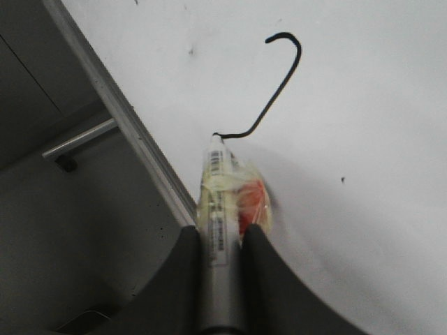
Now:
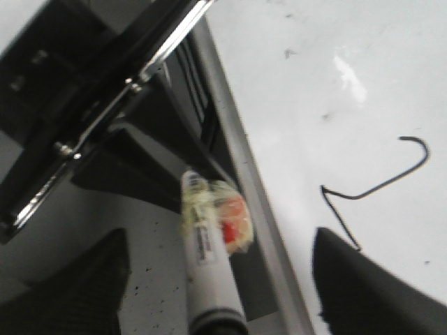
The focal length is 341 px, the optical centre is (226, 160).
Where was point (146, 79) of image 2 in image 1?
moved
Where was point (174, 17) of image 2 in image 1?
moved
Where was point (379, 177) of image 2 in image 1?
[262, 98]
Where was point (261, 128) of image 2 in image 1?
[142, 95]
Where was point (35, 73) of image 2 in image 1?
moved
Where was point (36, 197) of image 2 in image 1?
moved
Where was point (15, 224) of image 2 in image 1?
moved
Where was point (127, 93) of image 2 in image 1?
moved
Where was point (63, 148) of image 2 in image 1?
moved
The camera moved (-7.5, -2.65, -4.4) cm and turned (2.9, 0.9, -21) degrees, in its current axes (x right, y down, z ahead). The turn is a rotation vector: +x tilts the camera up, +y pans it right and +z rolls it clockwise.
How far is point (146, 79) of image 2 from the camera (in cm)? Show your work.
In image 1: it moved, so can't triangulate
Depth: about 14.5 cm
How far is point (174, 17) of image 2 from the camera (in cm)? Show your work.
In image 1: it moved, so can't triangulate
Depth: about 14.6 cm
